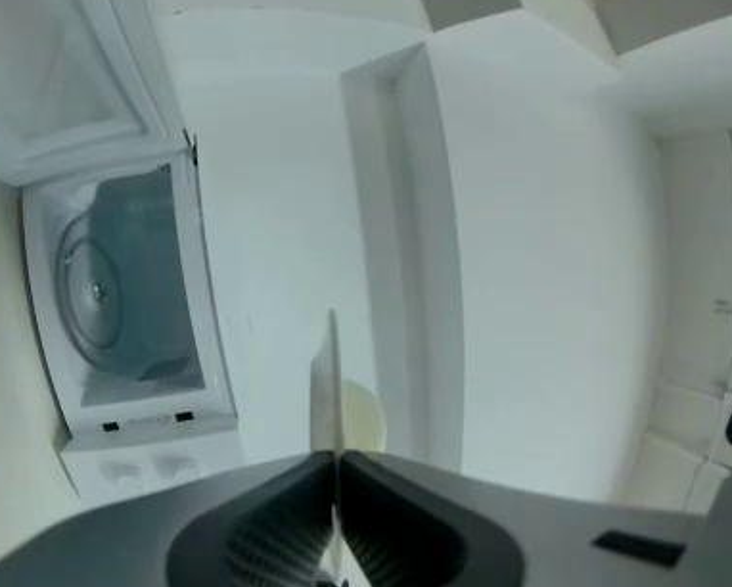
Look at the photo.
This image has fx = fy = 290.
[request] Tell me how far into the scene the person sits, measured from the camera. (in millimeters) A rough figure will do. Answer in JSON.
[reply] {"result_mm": null}
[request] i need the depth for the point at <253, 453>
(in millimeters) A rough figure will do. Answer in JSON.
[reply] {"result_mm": 602}
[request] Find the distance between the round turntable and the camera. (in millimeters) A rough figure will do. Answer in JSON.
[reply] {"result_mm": 313}
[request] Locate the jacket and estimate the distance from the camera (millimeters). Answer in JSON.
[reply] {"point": null, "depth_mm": null}
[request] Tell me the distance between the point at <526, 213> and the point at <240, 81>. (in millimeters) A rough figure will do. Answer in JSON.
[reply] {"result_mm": 730}
